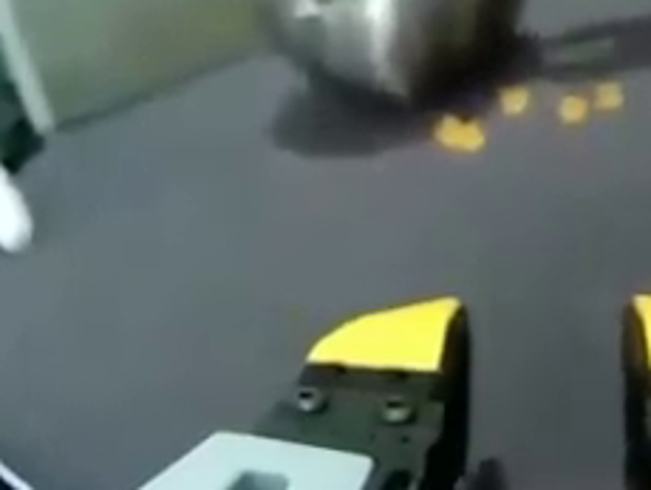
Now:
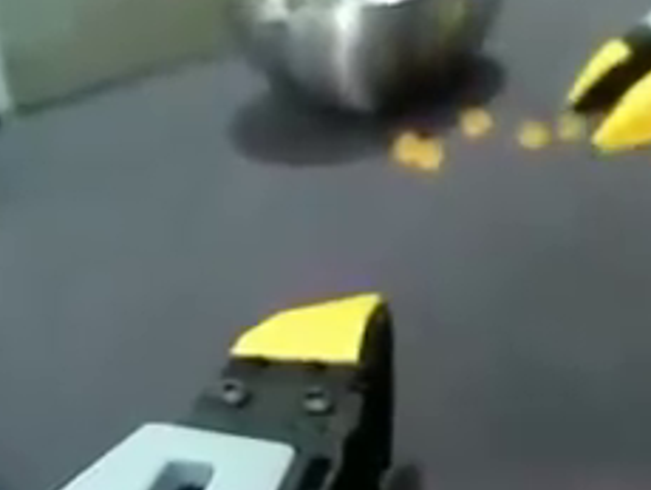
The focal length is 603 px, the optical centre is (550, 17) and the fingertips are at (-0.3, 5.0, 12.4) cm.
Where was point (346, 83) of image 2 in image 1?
[383, 72]
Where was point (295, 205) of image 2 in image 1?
[343, 200]
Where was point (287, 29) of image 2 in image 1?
[320, 24]
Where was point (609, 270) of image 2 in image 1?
out of view
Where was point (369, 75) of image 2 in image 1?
[405, 62]
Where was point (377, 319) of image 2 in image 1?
[456, 324]
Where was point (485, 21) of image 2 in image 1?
out of view
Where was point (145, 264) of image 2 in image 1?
[199, 272]
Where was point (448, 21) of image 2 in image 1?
[481, 1]
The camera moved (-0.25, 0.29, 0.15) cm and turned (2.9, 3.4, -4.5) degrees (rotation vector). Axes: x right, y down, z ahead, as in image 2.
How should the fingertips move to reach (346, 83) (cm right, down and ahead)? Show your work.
In image 1: (383, 72)
Lens distortion: small
Corrected for the turn = (383, 72) rotated by (-2.9, -3.4, 4.5) degrees = (338, 89)
Disparity in x = 338 - 346 = -8 px, too small to triangulate
Estimated depth ≈ 33.7 cm
Right of the camera ≈ -11.9 cm
Down from the camera ≈ 3.9 cm
From the fingertips = (right, down, depth) - fingertips = (-11.9, 3.9, 33.7) - (-0.3, 5.0, 12.4) = (-11.6, -1.1, 21.3) cm
Between the fingers? no
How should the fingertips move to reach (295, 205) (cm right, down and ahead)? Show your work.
In image 1: (343, 200)
Lens distortion: too large to triangulate
Estimated depth ≈ 28.0 cm
Right of the camera ≈ -13.1 cm
Down from the camera ≈ 9.7 cm
From the fingertips = (right, down, depth) - fingertips = (-13.1, 9.7, 28.0) - (-0.3, 5.0, 12.4) = (-12.8, 4.7, 15.6) cm
Between the fingers? no
